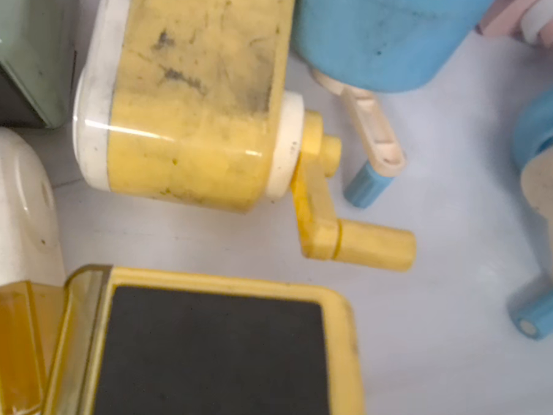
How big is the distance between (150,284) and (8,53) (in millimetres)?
73

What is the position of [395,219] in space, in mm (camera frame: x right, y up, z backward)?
(43, -5, -175)

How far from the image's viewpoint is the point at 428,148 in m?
0.18

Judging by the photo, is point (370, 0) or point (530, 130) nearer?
point (370, 0)

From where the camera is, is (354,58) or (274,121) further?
(354,58)

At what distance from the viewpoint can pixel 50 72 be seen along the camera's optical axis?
117 mm

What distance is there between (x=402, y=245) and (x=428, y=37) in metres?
0.06

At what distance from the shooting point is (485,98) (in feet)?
0.64

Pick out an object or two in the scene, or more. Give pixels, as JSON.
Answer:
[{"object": "yellow sharpener", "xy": [214, 393]}]

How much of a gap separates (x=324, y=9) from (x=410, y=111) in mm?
65

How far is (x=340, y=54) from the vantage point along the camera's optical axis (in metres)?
0.14

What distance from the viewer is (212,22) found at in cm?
12.5

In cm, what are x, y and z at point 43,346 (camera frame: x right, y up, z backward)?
(-6.3, -3.5, -9.9)

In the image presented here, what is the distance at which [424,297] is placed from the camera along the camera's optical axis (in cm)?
17.2

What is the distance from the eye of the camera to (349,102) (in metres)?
0.16

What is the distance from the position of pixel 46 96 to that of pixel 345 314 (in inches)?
4.21

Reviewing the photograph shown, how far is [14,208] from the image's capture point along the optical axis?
10.3 centimetres

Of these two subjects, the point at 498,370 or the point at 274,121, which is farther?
the point at 498,370
